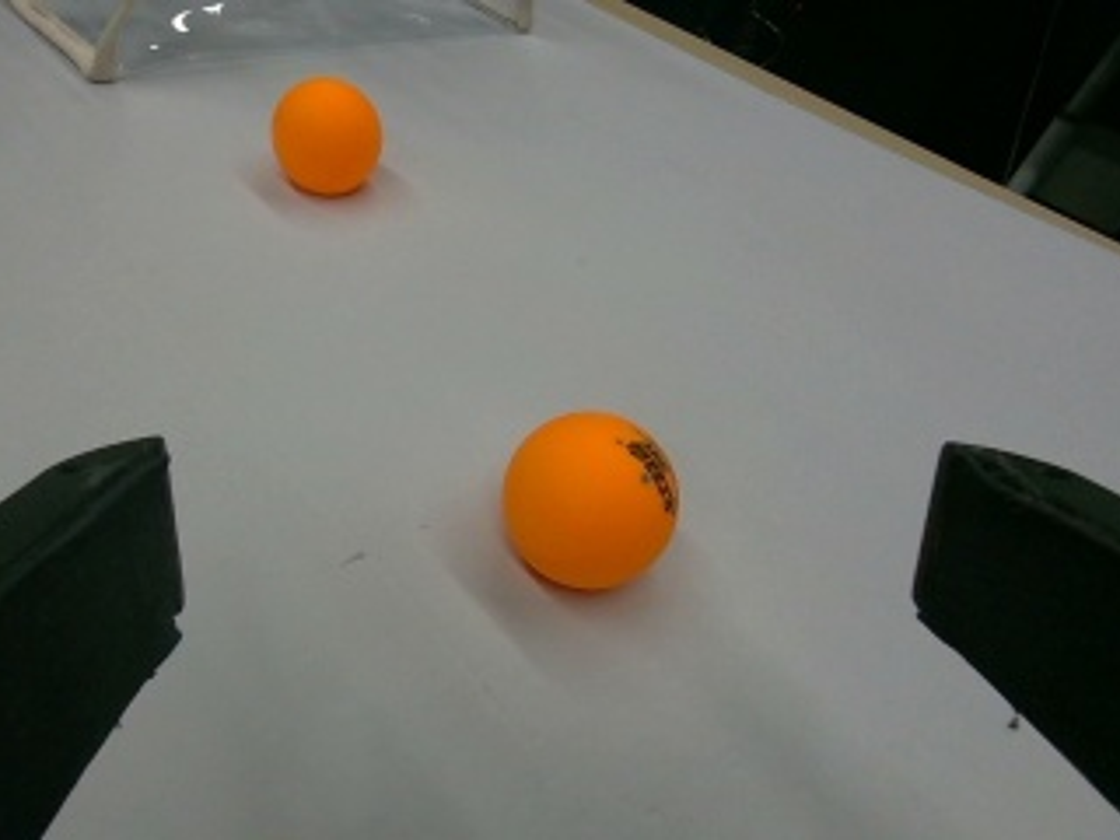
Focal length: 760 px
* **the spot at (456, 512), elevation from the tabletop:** 0 inches.
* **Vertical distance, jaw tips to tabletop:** 3 inches.
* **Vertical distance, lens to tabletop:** 6 inches.
